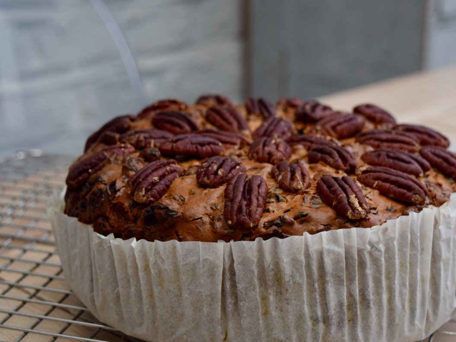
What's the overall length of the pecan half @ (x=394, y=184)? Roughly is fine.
Approx. 3 centimeters
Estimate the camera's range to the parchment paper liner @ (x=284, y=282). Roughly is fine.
Approx. 36 centimeters
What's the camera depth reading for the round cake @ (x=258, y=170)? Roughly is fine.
Approx. 40 centimeters
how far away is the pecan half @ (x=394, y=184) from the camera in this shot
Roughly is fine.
Approx. 39 centimeters
